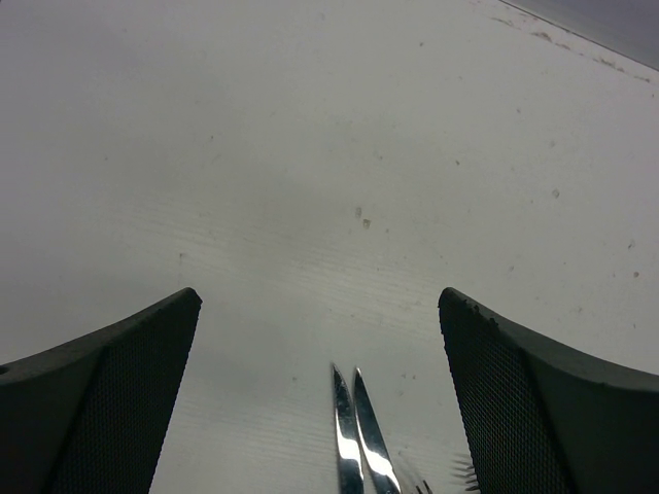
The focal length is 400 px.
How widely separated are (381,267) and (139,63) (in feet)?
0.800

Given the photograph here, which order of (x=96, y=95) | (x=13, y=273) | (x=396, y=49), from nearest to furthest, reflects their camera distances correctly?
(x=13, y=273)
(x=96, y=95)
(x=396, y=49)

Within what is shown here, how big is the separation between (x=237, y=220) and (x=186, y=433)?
0.157 m

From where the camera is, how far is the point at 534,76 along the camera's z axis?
368 mm

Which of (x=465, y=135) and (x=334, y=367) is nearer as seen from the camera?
(x=334, y=367)

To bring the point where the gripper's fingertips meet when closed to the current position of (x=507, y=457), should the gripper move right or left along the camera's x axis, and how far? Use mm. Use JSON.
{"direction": "right", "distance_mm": 47}

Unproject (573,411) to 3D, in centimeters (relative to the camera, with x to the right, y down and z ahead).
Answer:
(3.8, 2.6, 6.4)

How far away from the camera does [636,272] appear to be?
14.50 inches

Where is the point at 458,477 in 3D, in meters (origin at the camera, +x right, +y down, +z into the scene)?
(0.098, 0.181, 0.317)

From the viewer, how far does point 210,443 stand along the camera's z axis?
0.285 meters

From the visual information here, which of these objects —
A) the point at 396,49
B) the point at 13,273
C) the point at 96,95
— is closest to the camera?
the point at 13,273

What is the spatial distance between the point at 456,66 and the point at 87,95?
301mm

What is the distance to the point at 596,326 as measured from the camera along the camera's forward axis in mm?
354

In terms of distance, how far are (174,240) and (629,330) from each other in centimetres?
40.0

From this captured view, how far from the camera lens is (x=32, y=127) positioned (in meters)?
0.284

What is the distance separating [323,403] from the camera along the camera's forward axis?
0.994ft

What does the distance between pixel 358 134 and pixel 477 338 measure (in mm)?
252

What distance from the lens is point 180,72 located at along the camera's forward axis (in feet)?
1.010

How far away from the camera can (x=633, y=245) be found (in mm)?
371

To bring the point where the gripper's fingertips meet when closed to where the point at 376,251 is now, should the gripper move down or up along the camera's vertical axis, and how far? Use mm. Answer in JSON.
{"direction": "up", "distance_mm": 23}

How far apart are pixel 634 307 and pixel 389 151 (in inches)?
10.54

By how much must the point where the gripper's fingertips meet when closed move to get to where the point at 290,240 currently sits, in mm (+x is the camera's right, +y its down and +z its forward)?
(-27, -32, 162)

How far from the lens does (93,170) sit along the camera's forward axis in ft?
0.948

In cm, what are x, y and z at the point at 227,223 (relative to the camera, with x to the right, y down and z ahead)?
(-8.2, -2.0, 30.3)

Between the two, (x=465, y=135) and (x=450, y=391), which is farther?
(x=465, y=135)

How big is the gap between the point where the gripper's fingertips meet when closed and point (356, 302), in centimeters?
17.0
